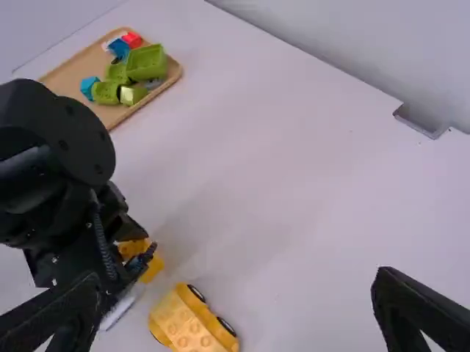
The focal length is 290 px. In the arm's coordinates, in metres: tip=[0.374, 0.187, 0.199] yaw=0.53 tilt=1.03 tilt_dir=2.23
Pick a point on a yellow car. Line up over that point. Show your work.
Yellow car: pixel (183, 324)
Where the gripper would land: (287, 336)
Offset right in the picture ≈ -0.097 m
Offset up in the picture ≈ 0.009 m
Picture right, in the arm's axes = (cos(yaw), sin(yaw)) = (cos(0.53), sin(0.53)) = (0.863, 0.506)
Picture up, in the arm's axes = (-sin(yaw), cos(yaw)) = (-0.506, 0.863)
Move = offset right * picture right + offset up * picture up = -0.097 * (0.863, 0.506) + 0.009 * (-0.506, 0.863) = (-0.088, -0.041) m
Target = tip + move = (0.374, 0.187) + (-0.088, -0.041) = (0.286, 0.146) m
Length of the move = sqrt((-0.088)^2 + (-0.041)^2) = 0.097 m
Already lined up (within 0.02 m)? 0.097 >= 0.02, so no
